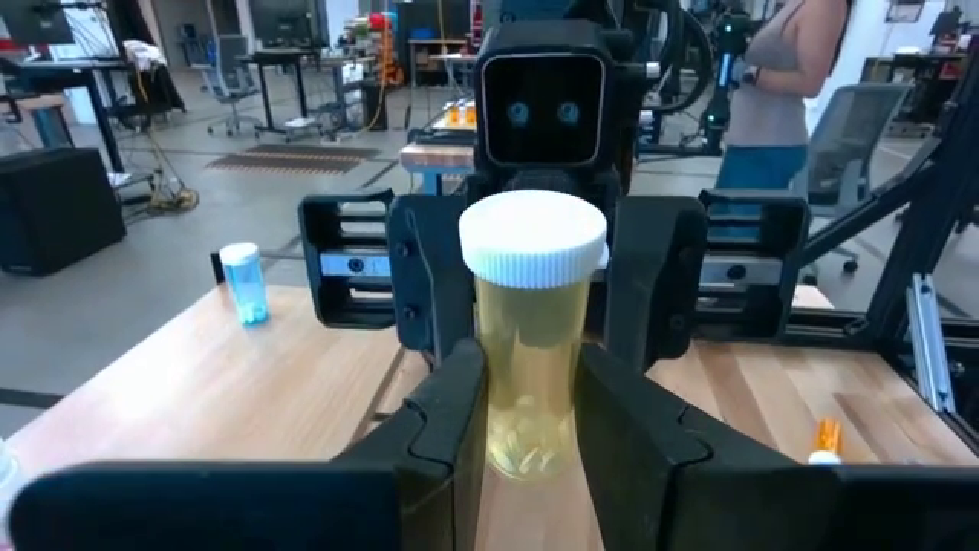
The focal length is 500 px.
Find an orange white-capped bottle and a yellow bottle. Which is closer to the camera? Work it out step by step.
Orange white-capped bottle: at (834, 444), depth ≈ 45.4 cm
Yellow bottle: at (531, 231), depth ≈ 8.5 cm
Compare the depths: 8.5 < 45.4
Closer: yellow bottle
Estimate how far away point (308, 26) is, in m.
5.12
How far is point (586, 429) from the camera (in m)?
0.09
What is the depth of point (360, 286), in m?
0.21
